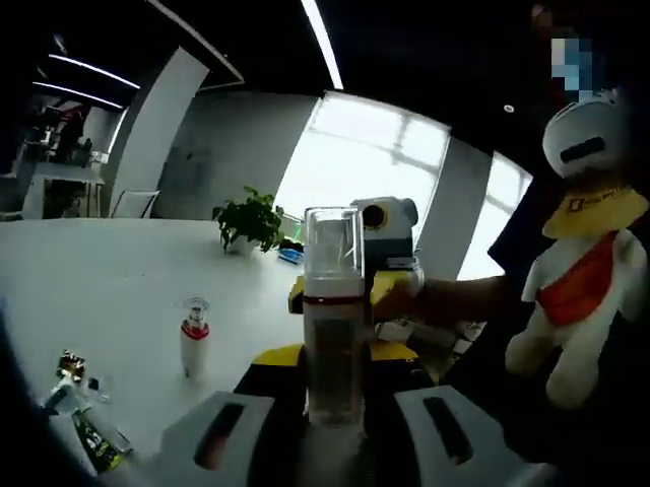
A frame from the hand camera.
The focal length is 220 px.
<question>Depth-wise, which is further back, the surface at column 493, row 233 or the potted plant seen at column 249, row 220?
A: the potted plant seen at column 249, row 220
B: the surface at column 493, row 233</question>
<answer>B</answer>
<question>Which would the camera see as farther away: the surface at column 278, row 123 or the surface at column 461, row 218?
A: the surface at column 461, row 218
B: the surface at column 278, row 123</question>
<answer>B</answer>
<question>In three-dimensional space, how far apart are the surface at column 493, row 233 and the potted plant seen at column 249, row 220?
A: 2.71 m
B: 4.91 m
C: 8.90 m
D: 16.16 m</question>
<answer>A</answer>
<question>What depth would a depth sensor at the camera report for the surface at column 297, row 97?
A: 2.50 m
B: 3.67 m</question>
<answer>A</answer>
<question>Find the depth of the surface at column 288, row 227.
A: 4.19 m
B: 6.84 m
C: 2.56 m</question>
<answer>C</answer>
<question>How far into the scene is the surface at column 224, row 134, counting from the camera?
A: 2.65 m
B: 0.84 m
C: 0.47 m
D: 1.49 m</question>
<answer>A</answer>
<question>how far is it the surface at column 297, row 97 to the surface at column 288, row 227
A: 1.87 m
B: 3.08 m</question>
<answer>A</answer>
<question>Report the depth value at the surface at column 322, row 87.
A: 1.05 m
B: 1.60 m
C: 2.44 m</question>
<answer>C</answer>
